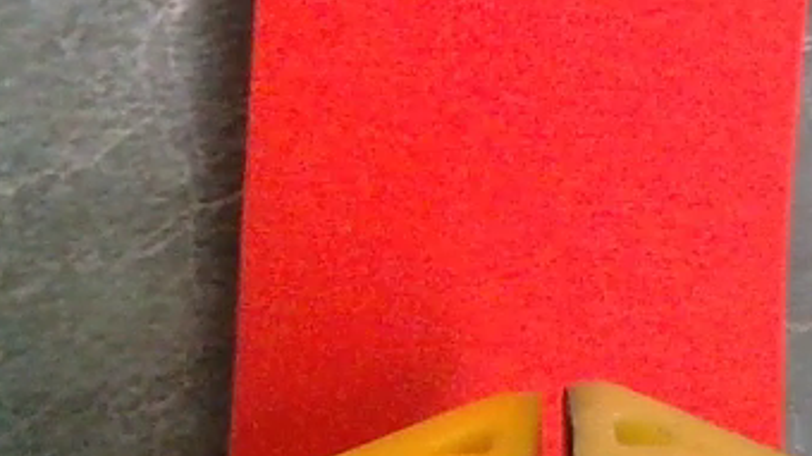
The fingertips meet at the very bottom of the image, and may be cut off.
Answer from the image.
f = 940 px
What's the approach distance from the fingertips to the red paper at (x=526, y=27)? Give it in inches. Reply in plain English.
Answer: Depth-wise, along the approach, the red paper at (x=526, y=27) lies in front of the fingers by 1.0 in.
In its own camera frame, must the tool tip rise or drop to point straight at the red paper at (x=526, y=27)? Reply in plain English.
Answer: To aim directly at the red paper at (x=526, y=27), the end effector must shift, in its own camera frame, up.
